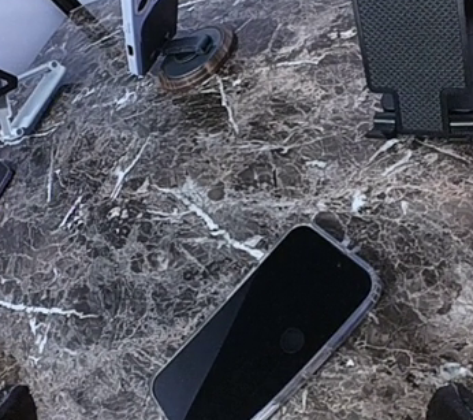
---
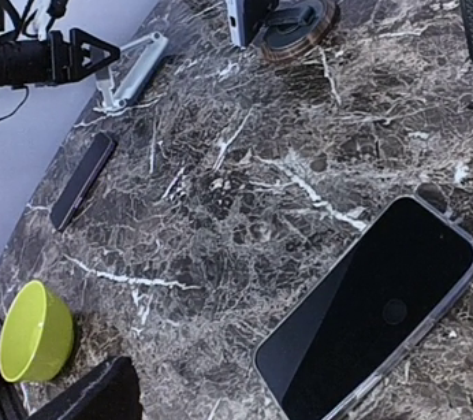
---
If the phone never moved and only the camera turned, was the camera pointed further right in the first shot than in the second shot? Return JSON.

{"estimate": "yes"}

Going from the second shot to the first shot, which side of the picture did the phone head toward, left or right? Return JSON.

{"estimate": "left"}

